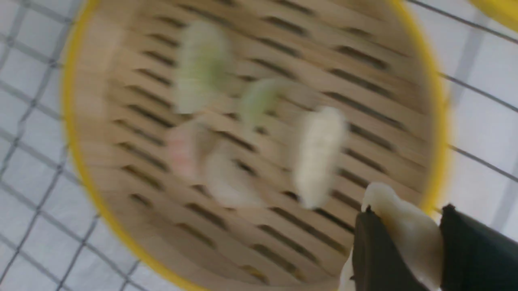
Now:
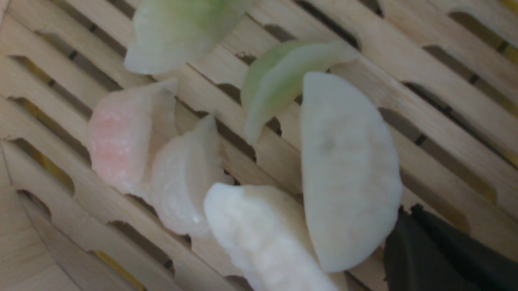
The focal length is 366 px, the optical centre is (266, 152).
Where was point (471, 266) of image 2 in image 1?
on the gripper
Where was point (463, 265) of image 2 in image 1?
on the gripper
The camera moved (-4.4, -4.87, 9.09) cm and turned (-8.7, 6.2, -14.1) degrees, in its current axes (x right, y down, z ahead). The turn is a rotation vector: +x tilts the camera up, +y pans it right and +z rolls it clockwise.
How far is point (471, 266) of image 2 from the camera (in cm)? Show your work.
In image 1: it moves with the camera, so can't triangulate
Depth by eye: about 8.3 cm
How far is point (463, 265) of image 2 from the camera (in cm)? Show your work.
In image 1: it moves with the camera, so can't triangulate
Depth by eye: about 8.4 cm
